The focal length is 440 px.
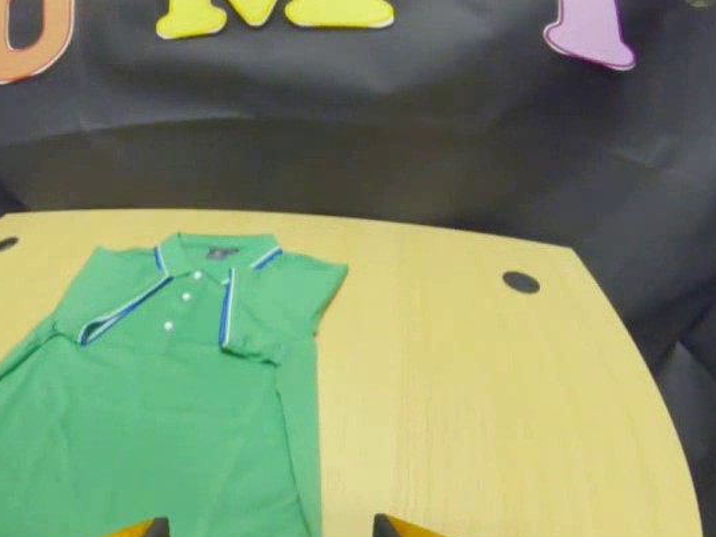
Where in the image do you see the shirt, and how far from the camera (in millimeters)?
(155, 451), 270 millimeters

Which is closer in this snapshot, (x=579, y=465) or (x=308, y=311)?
(x=579, y=465)

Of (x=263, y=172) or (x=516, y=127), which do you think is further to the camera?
(x=263, y=172)

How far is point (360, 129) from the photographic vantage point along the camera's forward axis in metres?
0.612

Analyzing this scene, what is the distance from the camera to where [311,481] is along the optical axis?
0.265 metres

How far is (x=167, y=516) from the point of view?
220 mm

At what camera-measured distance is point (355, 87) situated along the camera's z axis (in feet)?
1.879

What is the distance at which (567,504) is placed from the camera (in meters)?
0.259

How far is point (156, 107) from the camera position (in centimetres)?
59.1

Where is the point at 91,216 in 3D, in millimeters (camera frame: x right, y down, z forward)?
(-483, -131, 682)

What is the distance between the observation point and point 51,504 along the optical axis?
7.97 inches

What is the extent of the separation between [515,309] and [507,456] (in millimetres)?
239

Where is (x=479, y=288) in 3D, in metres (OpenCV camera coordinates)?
(0.158, 0.024, 0.541)

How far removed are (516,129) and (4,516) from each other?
787 mm

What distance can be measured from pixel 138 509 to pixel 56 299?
0.355 metres

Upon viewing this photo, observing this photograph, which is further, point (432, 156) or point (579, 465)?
point (432, 156)

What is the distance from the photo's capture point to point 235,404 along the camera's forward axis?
1.074ft

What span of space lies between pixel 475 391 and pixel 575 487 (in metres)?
0.139
